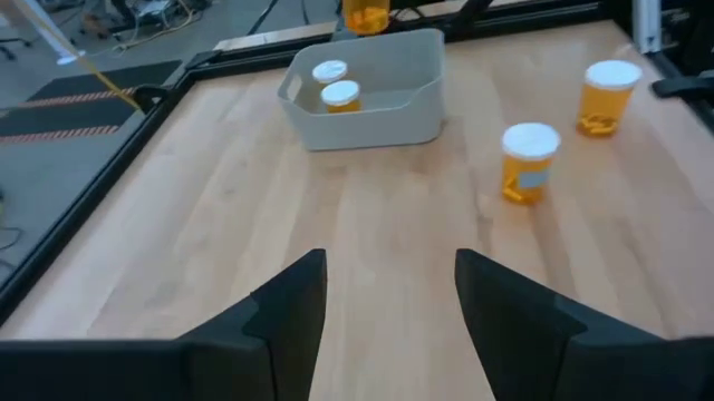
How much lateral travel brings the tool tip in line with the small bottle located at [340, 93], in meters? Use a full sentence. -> The left/right displacement of the small bottle located at [340, 93] relative to the tool tip is 0.033 metres to the left.
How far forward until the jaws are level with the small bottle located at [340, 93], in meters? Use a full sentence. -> Along the gripper's pointing direction, the small bottle located at [340, 93] lies ahead of the fingertips by 0.341 metres.
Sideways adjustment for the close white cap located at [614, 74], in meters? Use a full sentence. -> Taken left-right from the claw, the close white cap located at [614, 74] is located 0.236 metres to the right.
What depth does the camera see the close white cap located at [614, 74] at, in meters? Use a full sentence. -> The close white cap located at [614, 74] lies at roughly 0.347 metres from the camera.
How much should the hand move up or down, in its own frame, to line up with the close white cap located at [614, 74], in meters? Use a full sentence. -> Relative to where the jaws point in the wrist view, the close white cap located at [614, 74] is 0.056 metres up.
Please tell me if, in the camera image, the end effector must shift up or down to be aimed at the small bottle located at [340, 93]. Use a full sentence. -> Judging by the wrist camera, the tool tip reaches alignment with the small bottle located at [340, 93] by moving up.
